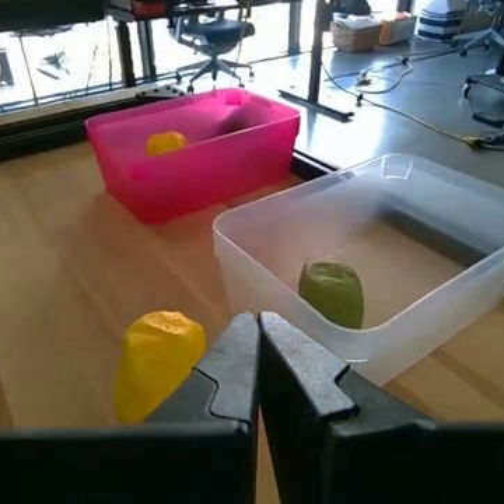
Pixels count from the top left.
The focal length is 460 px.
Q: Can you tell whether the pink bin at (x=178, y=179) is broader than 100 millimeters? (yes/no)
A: yes
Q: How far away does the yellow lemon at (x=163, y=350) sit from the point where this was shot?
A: 0.224 meters
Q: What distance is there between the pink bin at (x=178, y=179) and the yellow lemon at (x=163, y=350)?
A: 0.199 meters
